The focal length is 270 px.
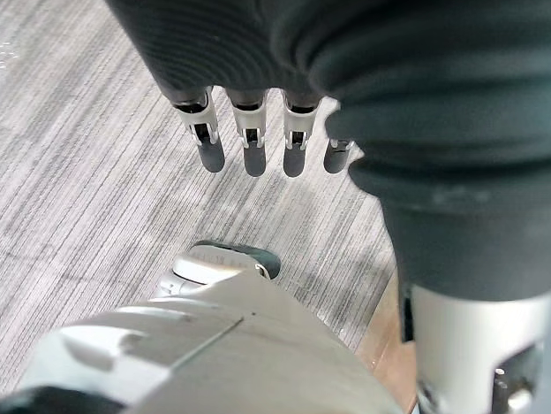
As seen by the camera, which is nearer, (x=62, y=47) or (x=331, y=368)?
(x=331, y=368)

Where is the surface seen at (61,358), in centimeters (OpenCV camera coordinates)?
(-8.7, 6.2, 10.9)

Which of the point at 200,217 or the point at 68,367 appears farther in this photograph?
the point at 200,217

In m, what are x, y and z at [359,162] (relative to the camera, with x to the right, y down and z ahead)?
(0.020, -0.010, 0.062)

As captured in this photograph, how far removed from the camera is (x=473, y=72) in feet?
0.130

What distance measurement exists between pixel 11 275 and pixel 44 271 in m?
0.055

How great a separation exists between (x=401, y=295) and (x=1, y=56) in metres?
0.754

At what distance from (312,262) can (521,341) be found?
55.4 centimetres

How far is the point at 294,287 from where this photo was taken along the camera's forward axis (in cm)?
58.0

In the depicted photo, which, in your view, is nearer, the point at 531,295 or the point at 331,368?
the point at 531,295

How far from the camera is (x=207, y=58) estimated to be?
72 mm

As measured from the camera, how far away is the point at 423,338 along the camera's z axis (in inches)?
2.35

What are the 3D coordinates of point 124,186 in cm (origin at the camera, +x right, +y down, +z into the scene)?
(-29.1, -4.0, 52.9)

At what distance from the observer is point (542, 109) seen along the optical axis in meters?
0.038

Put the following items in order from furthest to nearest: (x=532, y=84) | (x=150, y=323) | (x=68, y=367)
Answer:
1. (x=150, y=323)
2. (x=68, y=367)
3. (x=532, y=84)

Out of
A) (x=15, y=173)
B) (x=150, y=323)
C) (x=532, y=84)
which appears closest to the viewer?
(x=532, y=84)

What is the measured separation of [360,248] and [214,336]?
1.783 feet

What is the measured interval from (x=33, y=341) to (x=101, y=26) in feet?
1.979

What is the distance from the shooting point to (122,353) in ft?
0.340

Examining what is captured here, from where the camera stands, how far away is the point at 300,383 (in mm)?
99

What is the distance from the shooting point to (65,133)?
0.515m

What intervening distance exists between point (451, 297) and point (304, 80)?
6.5cm

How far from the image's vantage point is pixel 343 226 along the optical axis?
1.995ft
